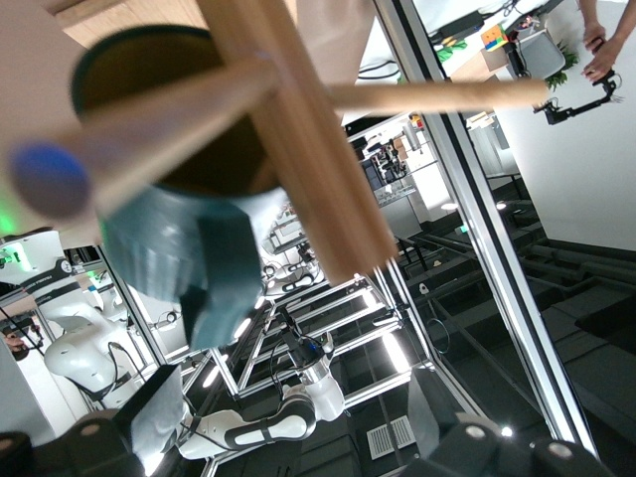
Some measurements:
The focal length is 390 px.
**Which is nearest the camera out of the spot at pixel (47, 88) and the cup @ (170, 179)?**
the cup @ (170, 179)

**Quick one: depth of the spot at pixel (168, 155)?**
approximately 8.4 cm

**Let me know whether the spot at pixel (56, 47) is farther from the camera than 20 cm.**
yes

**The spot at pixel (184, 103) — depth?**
approximately 8.5 cm

